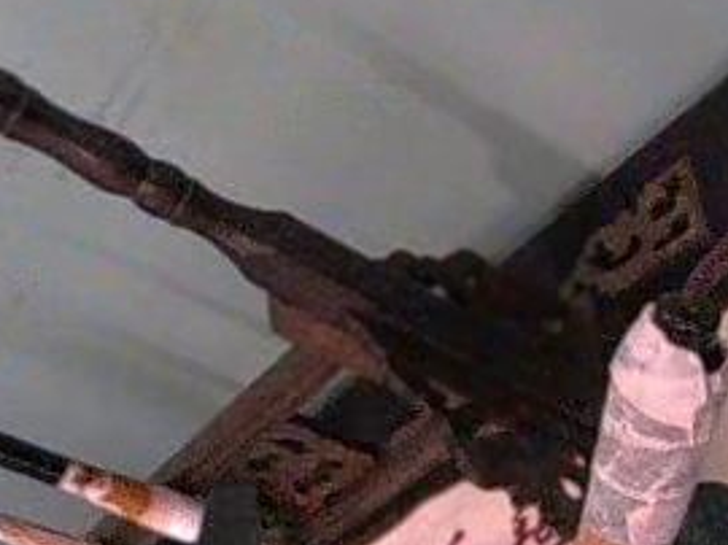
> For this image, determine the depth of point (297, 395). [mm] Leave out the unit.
290
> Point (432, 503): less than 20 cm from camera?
No
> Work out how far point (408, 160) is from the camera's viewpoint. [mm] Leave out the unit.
401
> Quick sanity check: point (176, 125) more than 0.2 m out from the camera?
Yes
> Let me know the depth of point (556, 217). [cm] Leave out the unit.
41.4
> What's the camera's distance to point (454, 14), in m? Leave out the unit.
0.351
